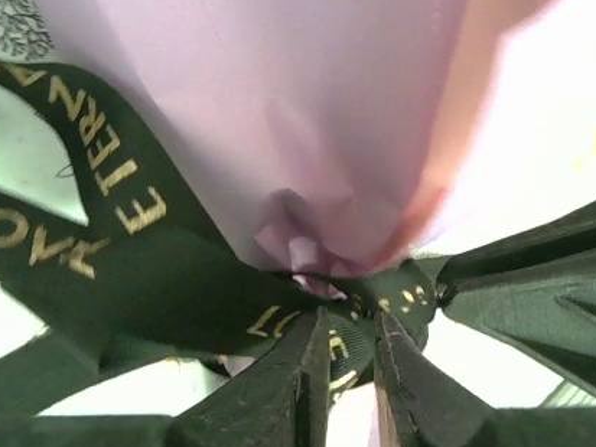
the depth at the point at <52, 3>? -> Its depth is about 139 mm.
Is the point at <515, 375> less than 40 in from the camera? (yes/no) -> Yes.
